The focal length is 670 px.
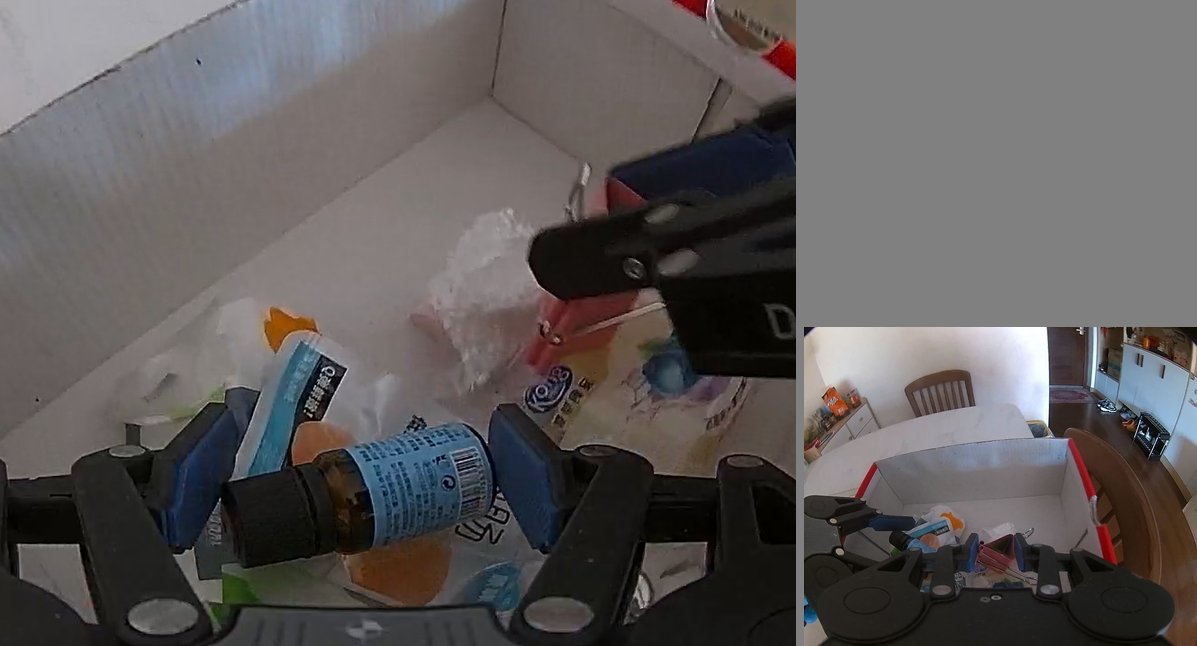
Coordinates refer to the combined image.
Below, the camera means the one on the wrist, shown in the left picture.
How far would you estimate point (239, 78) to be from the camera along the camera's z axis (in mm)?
203

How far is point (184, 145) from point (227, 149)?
0.02m

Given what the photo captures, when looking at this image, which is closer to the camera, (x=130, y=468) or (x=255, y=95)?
(x=130, y=468)

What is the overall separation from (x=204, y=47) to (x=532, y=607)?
181 millimetres

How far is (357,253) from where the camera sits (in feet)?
0.86

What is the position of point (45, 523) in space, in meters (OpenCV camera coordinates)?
(-0.051, 0.031, 0.086)

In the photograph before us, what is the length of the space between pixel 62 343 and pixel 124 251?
0.04 metres

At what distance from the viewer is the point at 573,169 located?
0.29 m

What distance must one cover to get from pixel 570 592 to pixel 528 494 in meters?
0.05

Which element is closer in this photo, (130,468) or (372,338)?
(130,468)

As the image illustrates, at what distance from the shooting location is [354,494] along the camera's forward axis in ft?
0.41

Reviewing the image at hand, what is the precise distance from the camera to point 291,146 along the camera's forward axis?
9.48 inches

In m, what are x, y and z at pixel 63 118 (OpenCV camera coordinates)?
(-0.094, -0.056, 0.166)

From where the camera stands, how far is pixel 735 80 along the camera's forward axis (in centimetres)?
20.2

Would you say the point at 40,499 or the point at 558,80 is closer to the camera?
the point at 40,499

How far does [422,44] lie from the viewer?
254 mm

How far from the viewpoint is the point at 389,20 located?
0.23 metres
